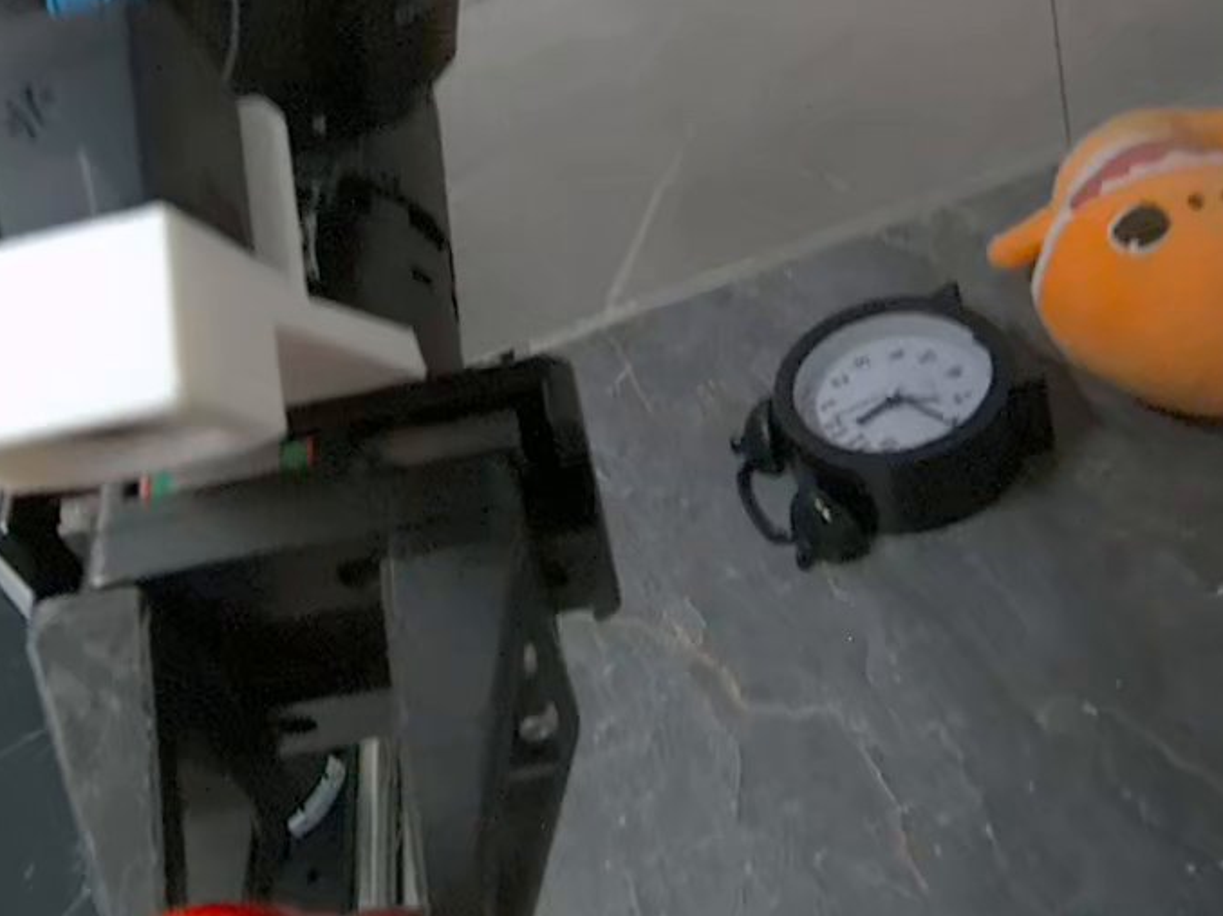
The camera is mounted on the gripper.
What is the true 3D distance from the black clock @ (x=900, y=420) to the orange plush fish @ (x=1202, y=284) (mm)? 128
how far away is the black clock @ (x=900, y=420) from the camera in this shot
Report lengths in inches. 21.1
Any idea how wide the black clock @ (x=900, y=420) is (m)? 0.140
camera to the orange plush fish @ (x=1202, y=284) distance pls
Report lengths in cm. 45.9
